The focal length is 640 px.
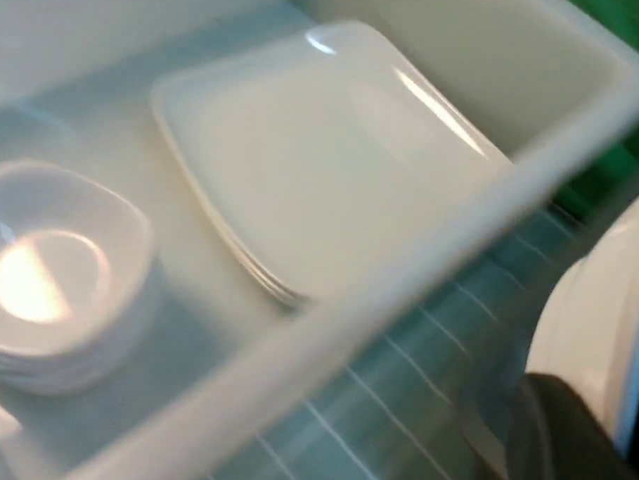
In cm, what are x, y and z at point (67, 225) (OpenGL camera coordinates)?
(-16.0, 0.9, -41.4)

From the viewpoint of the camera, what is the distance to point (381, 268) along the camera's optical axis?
31.1 centimetres

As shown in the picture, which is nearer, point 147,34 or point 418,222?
point 418,222

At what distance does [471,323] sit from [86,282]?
0.868 feet

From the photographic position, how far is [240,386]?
0.27 metres

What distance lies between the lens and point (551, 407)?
3.74 inches

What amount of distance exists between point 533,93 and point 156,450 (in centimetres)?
38.4

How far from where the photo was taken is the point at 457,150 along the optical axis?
0.51 metres

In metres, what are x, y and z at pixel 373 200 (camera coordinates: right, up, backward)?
(0.041, 0.029, -0.481)

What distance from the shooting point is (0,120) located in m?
0.54

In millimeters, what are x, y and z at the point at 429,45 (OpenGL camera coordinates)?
(95, 167, -552)

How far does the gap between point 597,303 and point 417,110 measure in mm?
453

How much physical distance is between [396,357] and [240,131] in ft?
0.71

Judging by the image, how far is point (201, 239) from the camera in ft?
1.58

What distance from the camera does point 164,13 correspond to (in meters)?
0.60

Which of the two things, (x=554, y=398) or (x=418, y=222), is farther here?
(x=418, y=222)

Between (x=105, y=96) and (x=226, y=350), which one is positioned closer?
(x=226, y=350)

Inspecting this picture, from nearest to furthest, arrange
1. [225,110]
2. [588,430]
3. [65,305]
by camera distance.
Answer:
[588,430], [65,305], [225,110]

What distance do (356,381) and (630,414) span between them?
0.34 metres

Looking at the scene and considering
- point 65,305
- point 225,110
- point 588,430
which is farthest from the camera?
point 225,110

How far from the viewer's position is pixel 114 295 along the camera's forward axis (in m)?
0.37

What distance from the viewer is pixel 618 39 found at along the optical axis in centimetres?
44.4

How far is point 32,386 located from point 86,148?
0.22 metres
